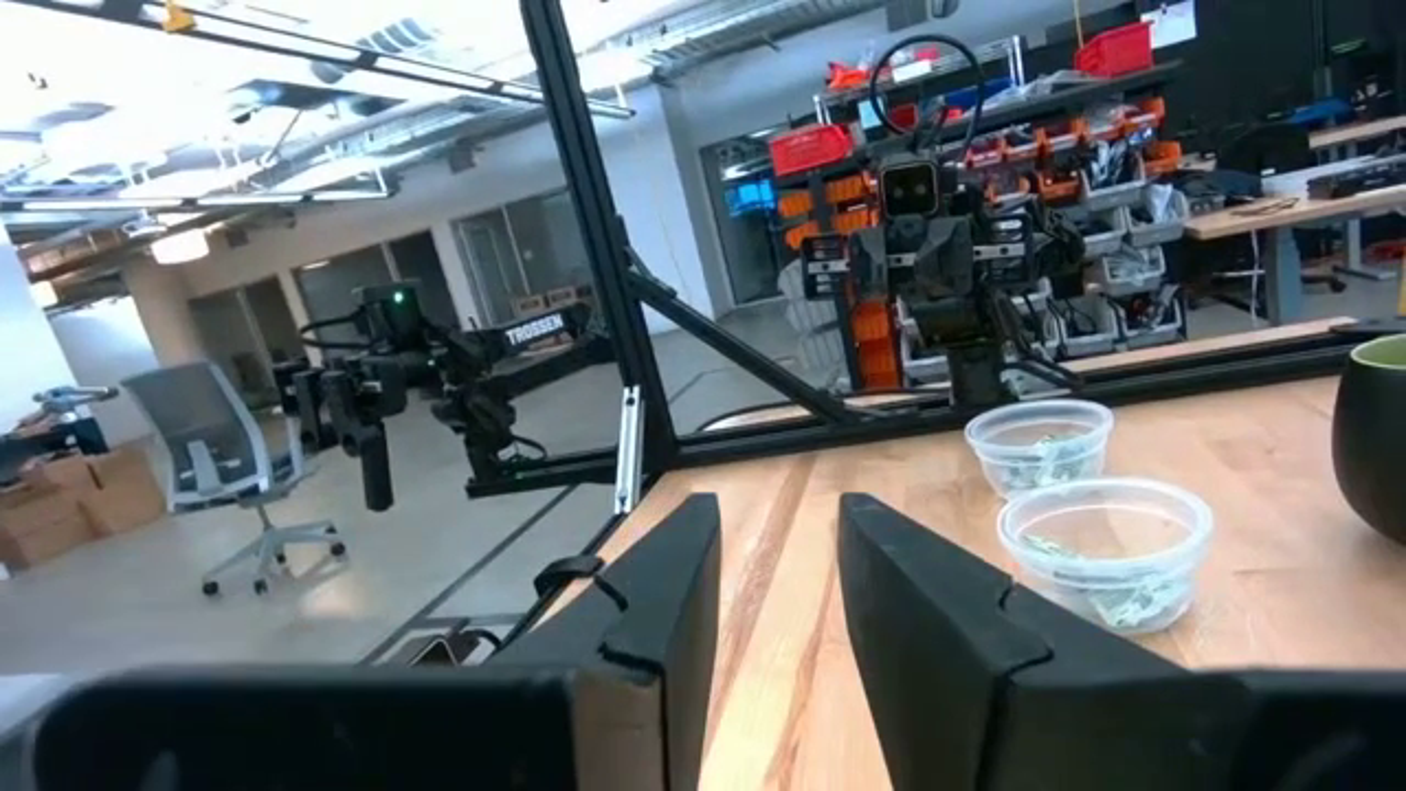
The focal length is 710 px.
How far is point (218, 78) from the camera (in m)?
4.586
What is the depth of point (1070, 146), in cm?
203.8
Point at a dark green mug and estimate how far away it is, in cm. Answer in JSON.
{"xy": [1369, 414], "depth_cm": 36.7}
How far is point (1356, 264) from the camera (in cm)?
364.5
